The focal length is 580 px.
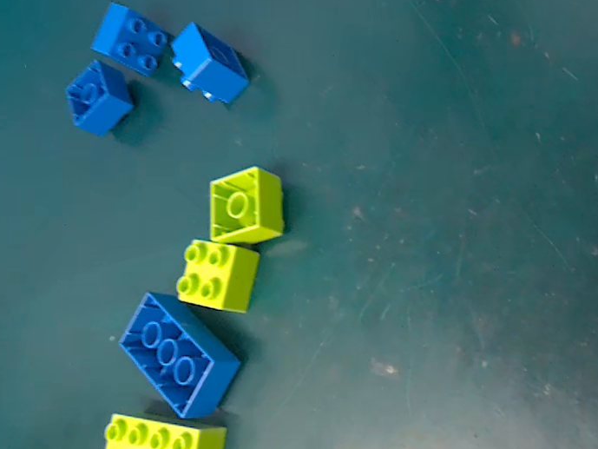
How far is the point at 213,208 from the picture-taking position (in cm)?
33.2

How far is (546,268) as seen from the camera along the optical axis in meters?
0.24

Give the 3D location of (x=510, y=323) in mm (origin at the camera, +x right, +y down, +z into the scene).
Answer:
(92, 40, 241)

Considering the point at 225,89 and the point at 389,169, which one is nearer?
the point at 389,169

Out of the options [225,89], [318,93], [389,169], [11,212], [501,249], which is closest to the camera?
[501,249]

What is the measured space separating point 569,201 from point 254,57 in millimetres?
213

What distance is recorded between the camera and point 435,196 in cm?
27.7

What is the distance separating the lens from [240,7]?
0.39 meters

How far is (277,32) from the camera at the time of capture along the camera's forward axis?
0.37 metres

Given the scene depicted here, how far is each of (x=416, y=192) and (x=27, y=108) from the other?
340 mm

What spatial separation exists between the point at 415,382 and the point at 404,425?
0.74 inches

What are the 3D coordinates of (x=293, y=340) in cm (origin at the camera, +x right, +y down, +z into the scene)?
(0.1, 5.5, 31.0)

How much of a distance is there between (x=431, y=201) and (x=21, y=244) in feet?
1.03

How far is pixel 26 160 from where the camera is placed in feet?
1.61

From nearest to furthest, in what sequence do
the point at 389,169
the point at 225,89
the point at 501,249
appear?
the point at 501,249, the point at 389,169, the point at 225,89

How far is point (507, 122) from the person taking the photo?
262 mm

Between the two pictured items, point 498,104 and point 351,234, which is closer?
point 498,104

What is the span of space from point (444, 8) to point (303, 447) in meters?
0.22

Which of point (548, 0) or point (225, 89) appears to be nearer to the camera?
point (548, 0)

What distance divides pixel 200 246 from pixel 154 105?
124 mm

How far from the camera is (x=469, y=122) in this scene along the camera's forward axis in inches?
10.79

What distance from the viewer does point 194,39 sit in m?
0.36

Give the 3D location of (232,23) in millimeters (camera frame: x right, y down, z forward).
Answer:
(-36, -118, 392)
